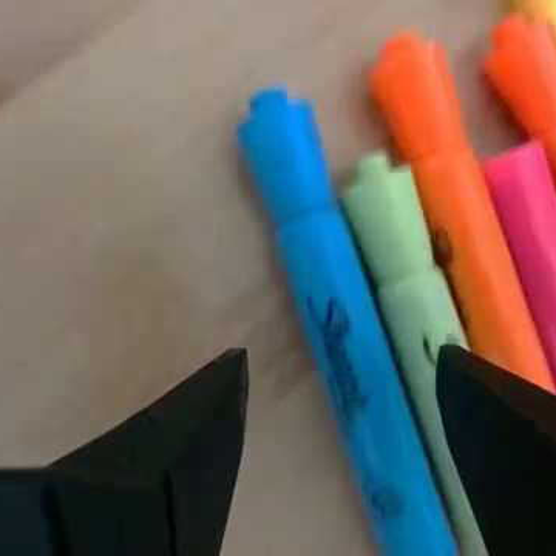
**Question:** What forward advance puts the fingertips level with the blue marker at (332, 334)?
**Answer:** Approx. 0.014 meters

